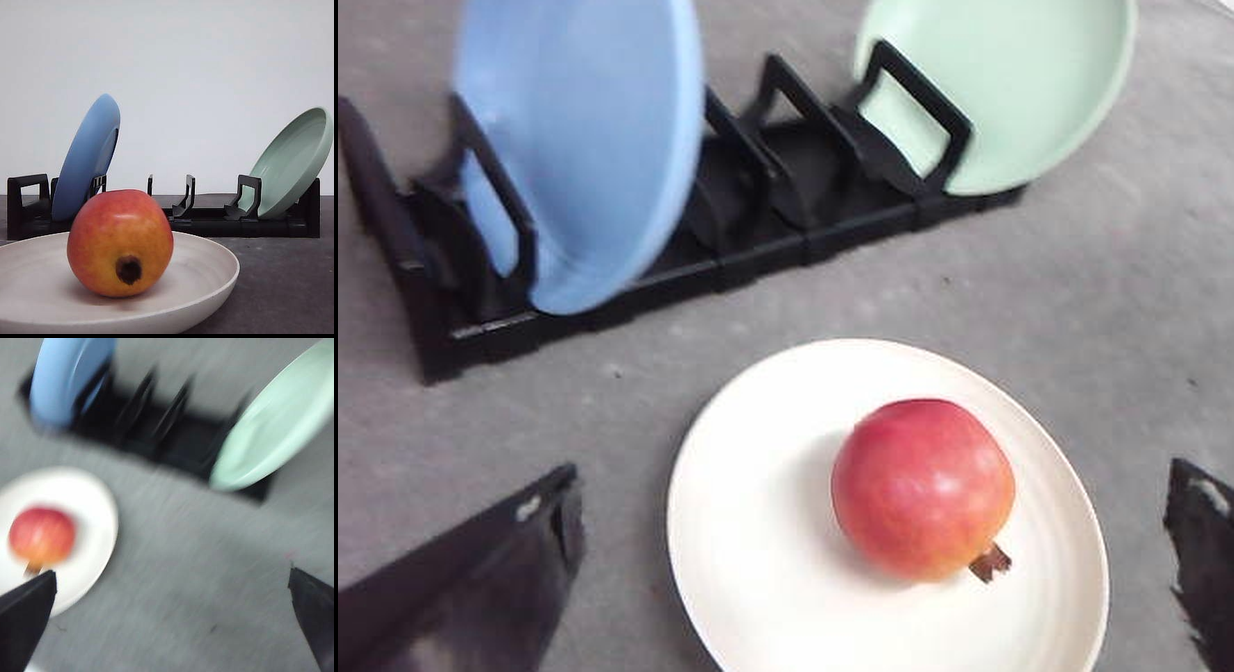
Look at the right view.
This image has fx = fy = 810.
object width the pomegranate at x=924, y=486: 83 mm.
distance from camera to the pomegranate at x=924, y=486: 339 mm.
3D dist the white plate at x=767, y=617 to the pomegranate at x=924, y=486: 89 mm.
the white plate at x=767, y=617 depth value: 350 mm.
